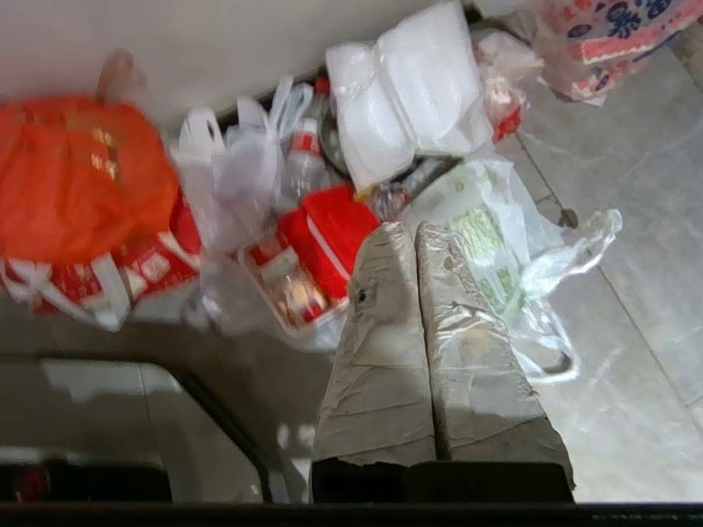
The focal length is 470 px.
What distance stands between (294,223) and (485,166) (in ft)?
0.960

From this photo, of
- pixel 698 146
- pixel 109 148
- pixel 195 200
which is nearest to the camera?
pixel 109 148

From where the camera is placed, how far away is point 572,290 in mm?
771

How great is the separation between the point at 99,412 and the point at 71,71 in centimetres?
40.2

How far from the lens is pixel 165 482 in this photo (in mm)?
488

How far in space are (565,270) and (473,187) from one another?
0.175 metres

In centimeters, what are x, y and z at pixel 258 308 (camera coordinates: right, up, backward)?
(-15.0, -7.2, -76.9)

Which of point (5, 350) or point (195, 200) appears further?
point (5, 350)

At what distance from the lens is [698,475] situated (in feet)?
2.307

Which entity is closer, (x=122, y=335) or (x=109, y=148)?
(x=109, y=148)

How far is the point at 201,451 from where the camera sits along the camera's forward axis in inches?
19.61

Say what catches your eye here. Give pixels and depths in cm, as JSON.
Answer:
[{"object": "green-printed bag", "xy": [486, 234], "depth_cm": 63.8}]

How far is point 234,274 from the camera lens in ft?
2.499

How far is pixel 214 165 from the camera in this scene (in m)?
0.752

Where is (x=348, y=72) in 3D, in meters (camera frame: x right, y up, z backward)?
(-0.004, 0.285, -0.708)

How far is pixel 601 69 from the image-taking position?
753mm

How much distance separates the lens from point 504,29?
84.0 cm

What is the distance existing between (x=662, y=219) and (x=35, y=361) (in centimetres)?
93.6
